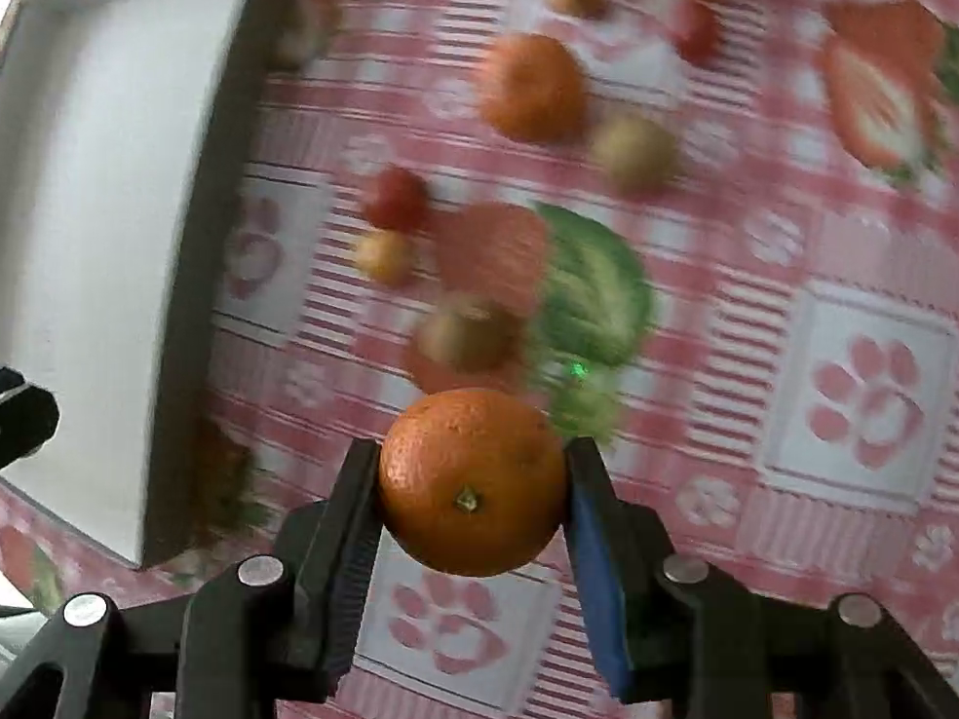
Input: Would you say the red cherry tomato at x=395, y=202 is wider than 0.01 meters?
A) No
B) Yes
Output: B
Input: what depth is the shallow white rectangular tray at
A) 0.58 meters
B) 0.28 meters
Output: B
